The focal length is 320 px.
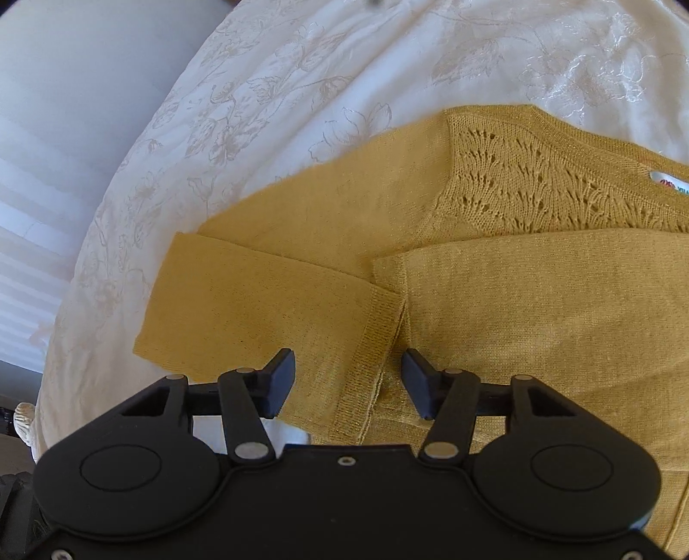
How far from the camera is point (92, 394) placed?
263 millimetres

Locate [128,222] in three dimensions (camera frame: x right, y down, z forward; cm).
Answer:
(-28.7, -8.2, 33.9)

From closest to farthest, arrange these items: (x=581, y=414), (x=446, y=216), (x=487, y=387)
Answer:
(x=581, y=414) → (x=487, y=387) → (x=446, y=216)

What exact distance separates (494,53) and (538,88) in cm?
4.9

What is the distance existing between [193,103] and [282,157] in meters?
0.293

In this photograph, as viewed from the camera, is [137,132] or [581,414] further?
[137,132]

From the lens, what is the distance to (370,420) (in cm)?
14.5

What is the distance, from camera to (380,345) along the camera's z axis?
15.0 centimetres

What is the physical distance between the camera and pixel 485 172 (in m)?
0.142

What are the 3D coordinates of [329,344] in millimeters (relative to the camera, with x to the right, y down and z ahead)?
(-10, 30, 164)

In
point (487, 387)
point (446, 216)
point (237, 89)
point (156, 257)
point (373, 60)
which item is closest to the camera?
point (487, 387)

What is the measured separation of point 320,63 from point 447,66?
13.7cm

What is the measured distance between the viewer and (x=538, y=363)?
112 mm

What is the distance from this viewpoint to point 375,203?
0.563 ft

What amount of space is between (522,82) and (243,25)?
528 mm

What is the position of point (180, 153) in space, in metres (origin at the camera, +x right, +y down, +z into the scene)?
(-0.211, -0.165, 0.336)

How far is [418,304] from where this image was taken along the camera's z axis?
0.146m

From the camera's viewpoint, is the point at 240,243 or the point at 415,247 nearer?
the point at 415,247

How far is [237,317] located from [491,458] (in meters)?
0.176

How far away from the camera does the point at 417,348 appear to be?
14.1 centimetres

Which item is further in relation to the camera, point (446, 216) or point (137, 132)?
point (137, 132)

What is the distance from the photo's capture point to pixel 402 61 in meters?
0.198

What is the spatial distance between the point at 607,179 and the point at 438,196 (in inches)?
3.54
